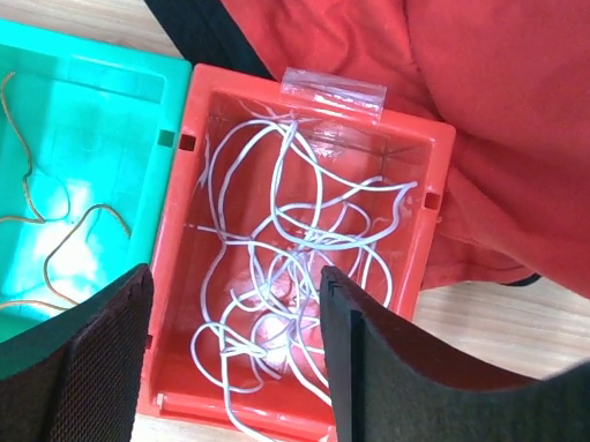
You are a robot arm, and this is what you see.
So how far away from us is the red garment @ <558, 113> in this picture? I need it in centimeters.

18.4

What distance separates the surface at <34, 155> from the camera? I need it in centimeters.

27.6

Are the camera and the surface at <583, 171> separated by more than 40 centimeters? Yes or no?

No

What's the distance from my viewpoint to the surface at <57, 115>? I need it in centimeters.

27.6

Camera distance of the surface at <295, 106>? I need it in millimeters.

216

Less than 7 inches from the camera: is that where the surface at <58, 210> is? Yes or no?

No

